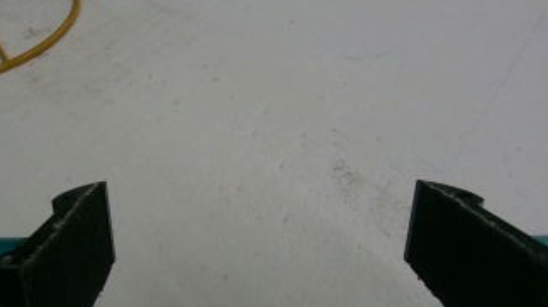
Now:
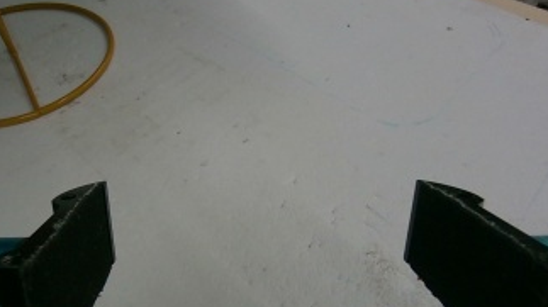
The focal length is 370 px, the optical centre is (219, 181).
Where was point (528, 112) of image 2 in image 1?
[478, 42]
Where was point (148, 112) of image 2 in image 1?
[119, 59]
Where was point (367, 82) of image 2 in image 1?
[330, 22]
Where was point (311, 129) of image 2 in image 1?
[278, 66]
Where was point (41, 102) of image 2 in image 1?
[9, 55]
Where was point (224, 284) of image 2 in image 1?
[202, 204]
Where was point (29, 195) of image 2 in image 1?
[5, 140]
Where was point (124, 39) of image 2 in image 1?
out of view
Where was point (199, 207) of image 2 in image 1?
[174, 140]
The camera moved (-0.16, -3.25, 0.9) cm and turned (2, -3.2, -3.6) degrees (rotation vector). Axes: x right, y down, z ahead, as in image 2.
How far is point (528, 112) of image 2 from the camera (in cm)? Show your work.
In image 1: (478, 42)
Lens distortion: small
Corrected for the turn = (478, 42) rotated by (-2, 3.2, 3.6) degrees = (515, 69)
Shift in y = 69 - 112 = -43 px
Pixels from centre = 69 - 181 = -112 px
Depth = (focal length · move down - pixels from centre · move ahead) / shift = (370 · (-3.25) - (-112) · 0.9) / (-43) = (-1202.5 - (-100.8)) / (-43) = -1101.7 / (-43) = 25.6 cm
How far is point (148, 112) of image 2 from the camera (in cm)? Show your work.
In image 1: (119, 59)
Lens distortion: small
Corrected for the turn = (119, 59) rotated by (-2, 3.2, 3.6) degrees = (149, 69)
Shift in y = 69 - 112 = -43 px
Pixels from centre = 69 - 181 = -112 px
Depth = (focal length · move down - pixels from centre · move ahead) / shift = (370 · (-3.25) - (-112) · 0.9) / (-43) = (-1202.5 - (-100.8)) / (-43) = -1101.7 / (-43) = 25.6 cm
